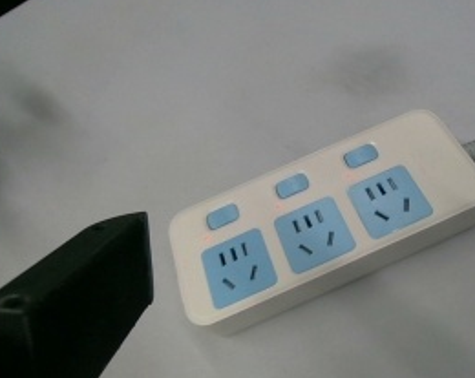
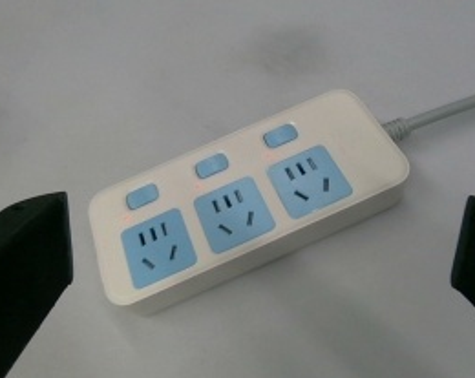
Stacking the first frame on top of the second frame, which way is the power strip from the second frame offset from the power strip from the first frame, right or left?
Left.

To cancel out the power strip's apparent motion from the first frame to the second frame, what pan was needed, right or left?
Left.

